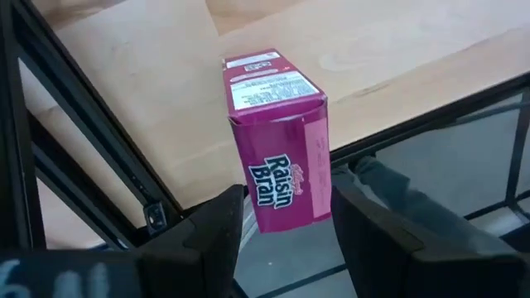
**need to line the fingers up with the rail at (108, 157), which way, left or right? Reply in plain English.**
With respect to the fingers, the rail at (108, 157) is located on the left.

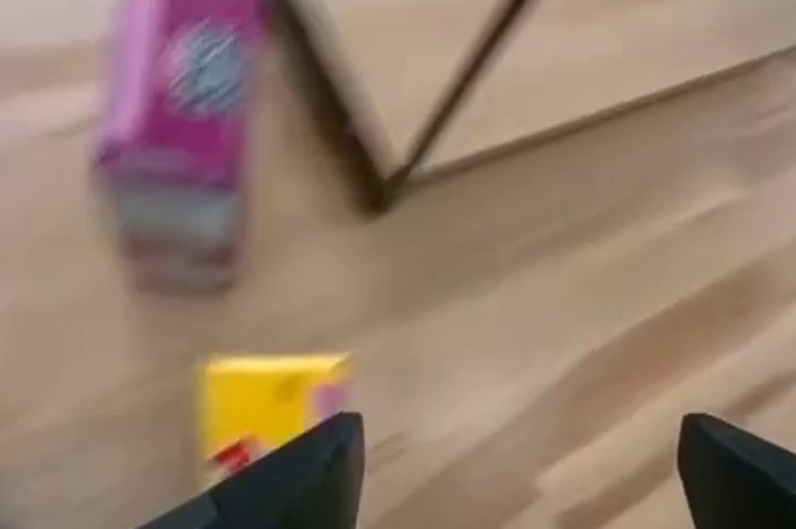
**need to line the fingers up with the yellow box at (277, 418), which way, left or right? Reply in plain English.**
With respect to the fingers, the yellow box at (277, 418) is located on the left.

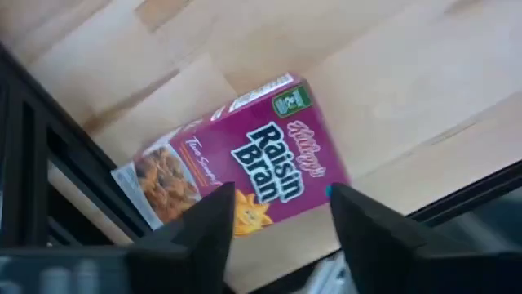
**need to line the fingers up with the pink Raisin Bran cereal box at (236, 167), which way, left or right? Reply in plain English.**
With respect to the fingers, the pink Raisin Bran cereal box at (236, 167) is located on the left.

